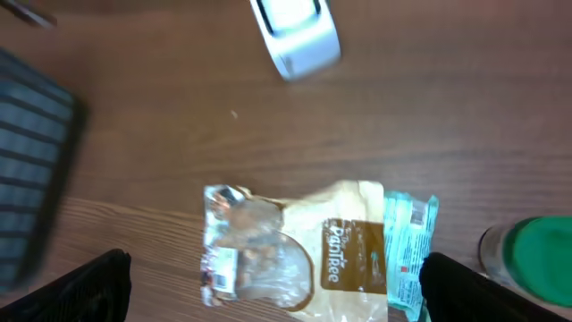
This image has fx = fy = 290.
**Can you tell if the green-capped container at x=536, y=259 is closer to the camera than the spot at pixel x=525, y=190?
A. No B. Yes**
B.

**Let me know the depth of the spot at pixel x=196, y=228.
A. 9.8 cm B. 82.8 cm C. 40.7 cm D. 20.0 cm**
C.

**Which is the more faraway one, the spot at pixel x=47, y=196 or the spot at pixel x=54, y=51?
A. the spot at pixel x=47, y=196 B. the spot at pixel x=54, y=51**
B.

**Depth estimate for the spot at pixel x=453, y=127, please.
A. 136.5 cm B. 68.1 cm C. 273.5 cm D. 34.0 cm**
D.

**Quick one: depth of the spot at pixel x=365, y=48?
A. 22.0 cm B. 40.4 cm C. 74.2 cm D. 12.0 cm**
B.

**What's the camera's distance to the spot at pixel x=271, y=97?
A. 129.5 cm B. 89.6 cm C. 62.0 cm D. 42.9 cm**
D.

**How much is the distance from the green-capped container at x=536, y=259 to the spot at pixel x=453, y=127?
A. 9.2 cm B. 5.0 cm C. 16.8 cm**
C.

